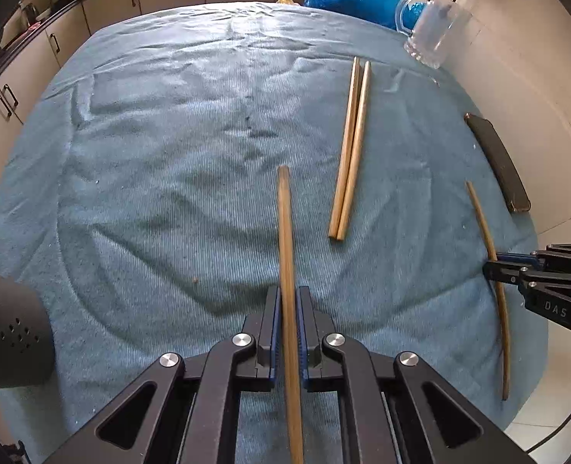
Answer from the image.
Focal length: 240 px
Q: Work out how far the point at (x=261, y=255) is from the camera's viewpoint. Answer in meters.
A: It's roughly 0.135 m from the lens.
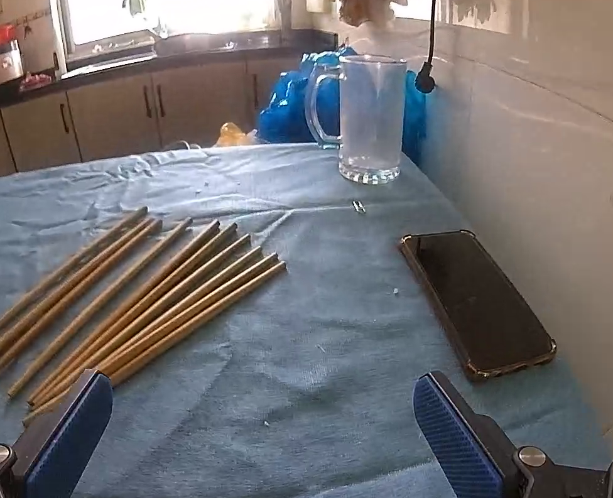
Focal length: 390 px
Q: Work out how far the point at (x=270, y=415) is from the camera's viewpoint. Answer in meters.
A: It's roughly 0.205 m from the lens.
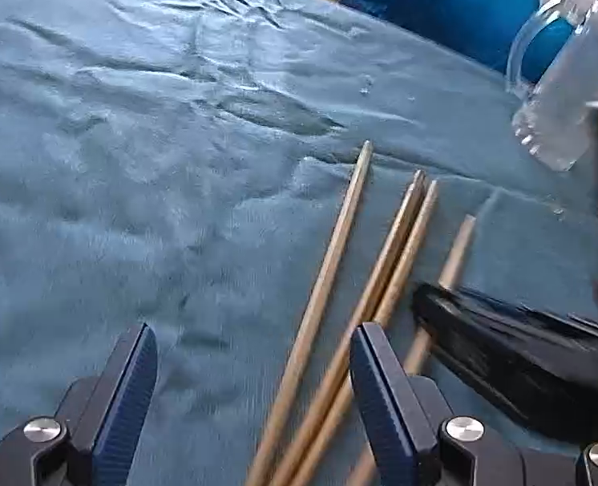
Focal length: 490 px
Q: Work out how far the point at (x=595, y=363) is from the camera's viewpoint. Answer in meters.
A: It's roughly 0.115 m from the lens.
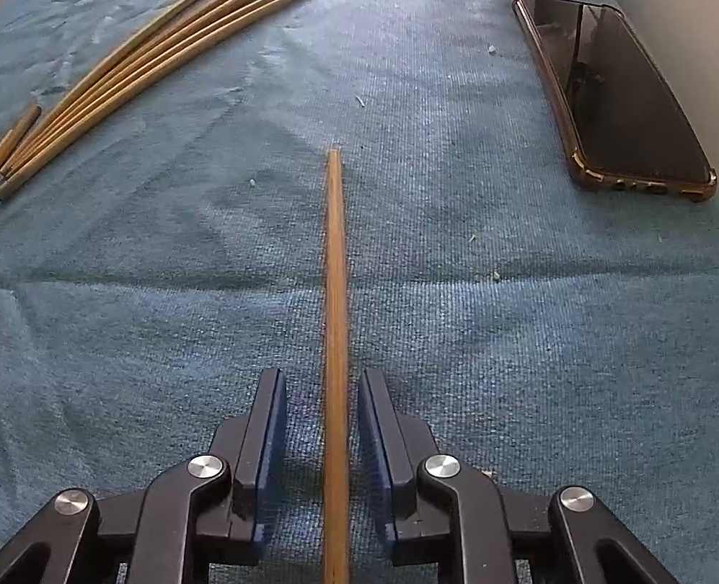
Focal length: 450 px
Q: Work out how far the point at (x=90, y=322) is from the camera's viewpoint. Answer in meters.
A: It's roughly 0.145 m from the lens.
